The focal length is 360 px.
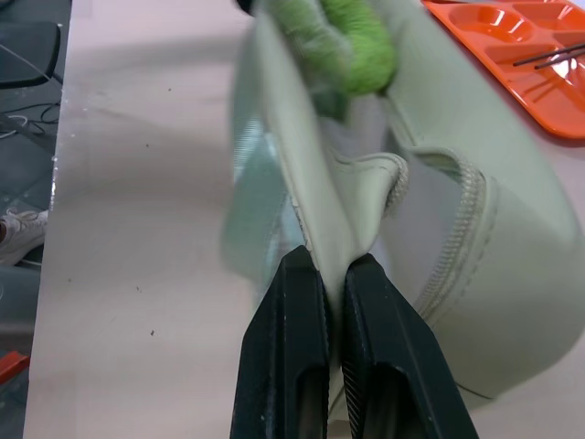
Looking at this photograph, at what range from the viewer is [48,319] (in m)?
0.219

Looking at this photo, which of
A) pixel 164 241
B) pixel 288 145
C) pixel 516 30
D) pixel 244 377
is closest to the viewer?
pixel 244 377

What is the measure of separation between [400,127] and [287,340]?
0.305ft

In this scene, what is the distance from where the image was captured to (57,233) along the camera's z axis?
0.847ft

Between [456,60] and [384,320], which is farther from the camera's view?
[456,60]

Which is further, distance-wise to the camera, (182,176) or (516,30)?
(516,30)

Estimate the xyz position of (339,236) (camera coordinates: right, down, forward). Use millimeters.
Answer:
(11, 3, 78)

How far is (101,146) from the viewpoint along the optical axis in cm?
31.7

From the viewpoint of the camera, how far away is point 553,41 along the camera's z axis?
0.454 m

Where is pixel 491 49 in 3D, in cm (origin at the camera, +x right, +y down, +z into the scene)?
(24.9, -20.9, 43.6)

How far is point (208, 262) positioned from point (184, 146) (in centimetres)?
12.5

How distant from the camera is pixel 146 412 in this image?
19.1 cm

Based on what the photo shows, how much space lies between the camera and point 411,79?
130mm

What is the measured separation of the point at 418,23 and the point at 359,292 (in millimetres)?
121

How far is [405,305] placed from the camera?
0.070 meters

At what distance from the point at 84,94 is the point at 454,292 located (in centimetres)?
39.6

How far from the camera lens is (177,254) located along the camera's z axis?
0.826 ft

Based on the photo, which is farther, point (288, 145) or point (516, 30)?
point (516, 30)

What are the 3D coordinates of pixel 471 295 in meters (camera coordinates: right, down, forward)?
(0.046, 0.019, 0.089)

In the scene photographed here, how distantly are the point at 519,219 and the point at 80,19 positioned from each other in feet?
1.805

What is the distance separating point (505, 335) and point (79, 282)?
0.788ft

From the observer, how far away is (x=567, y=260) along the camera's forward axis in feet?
0.292

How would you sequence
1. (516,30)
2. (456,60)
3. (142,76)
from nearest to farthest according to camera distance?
1. (456,60)
2. (142,76)
3. (516,30)
